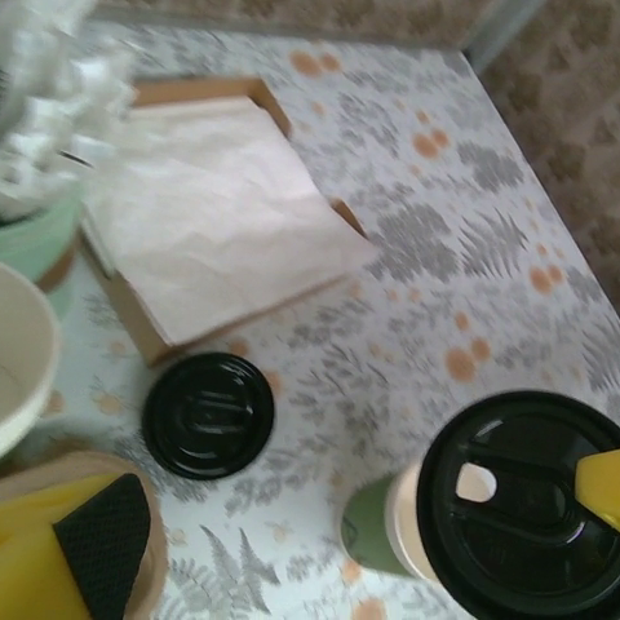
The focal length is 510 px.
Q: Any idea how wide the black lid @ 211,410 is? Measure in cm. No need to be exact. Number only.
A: 9
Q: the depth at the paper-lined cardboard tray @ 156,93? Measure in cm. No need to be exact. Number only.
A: 42
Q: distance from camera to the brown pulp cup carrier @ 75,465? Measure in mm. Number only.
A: 291
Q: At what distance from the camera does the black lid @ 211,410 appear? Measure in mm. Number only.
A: 366
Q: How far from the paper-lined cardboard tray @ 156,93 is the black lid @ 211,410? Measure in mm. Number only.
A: 270
